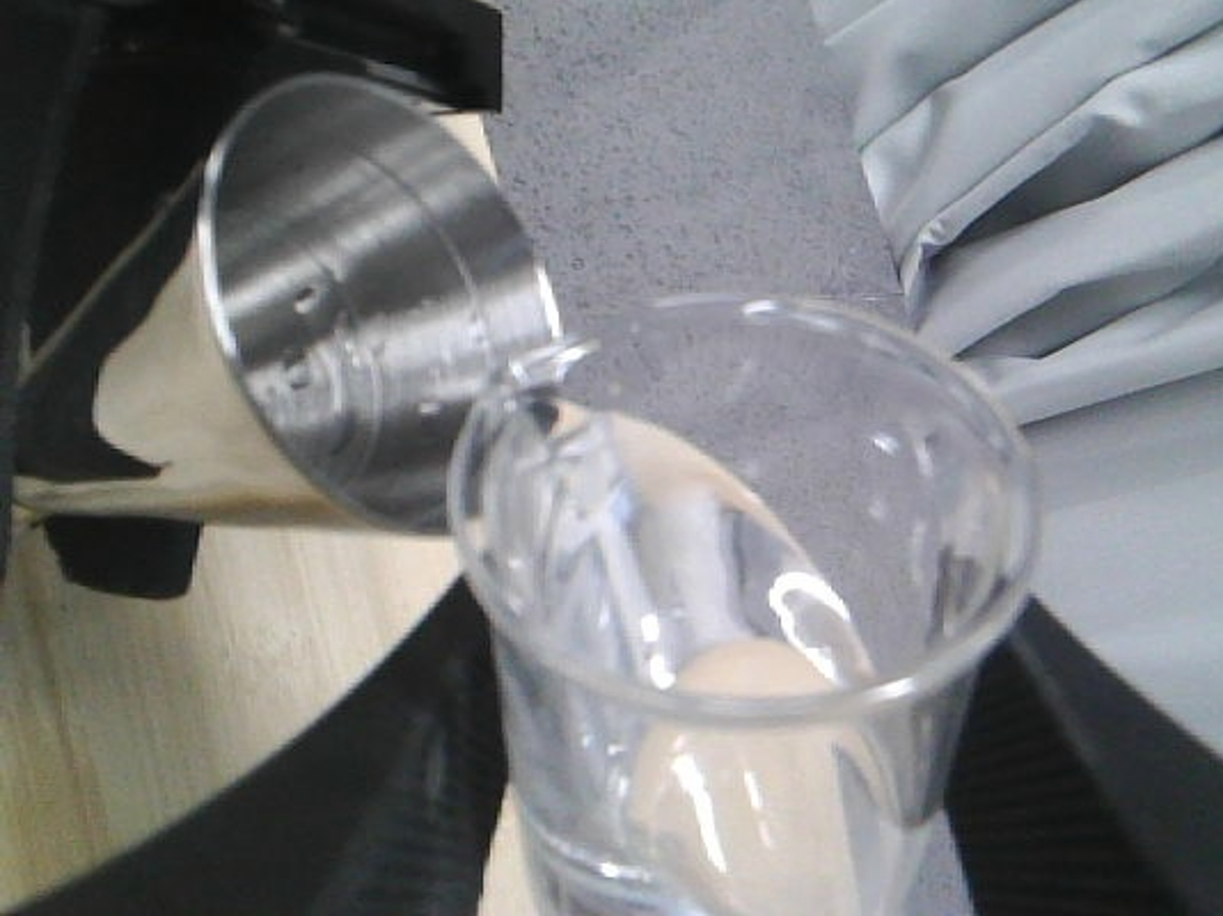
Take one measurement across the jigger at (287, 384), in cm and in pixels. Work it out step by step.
Actual span: about 5.1 cm
Edge pixels: (174, 517), (477, 161)
Span in pixels = sqrt((477 - 174)^2 + (517 - 161)^2) = 467 px
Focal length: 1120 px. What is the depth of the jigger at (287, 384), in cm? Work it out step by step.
Depth = focal length * actual span / span in pixels = 1120 * 5.1 / 467 = 12.2 cm
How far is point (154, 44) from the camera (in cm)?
14.3
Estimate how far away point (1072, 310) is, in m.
0.562
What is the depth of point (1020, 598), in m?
0.103
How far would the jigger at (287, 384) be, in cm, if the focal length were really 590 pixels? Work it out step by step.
Depth = focal length * actual span / span in pixels = 590 * 5.1 / 467 = 6.4 cm
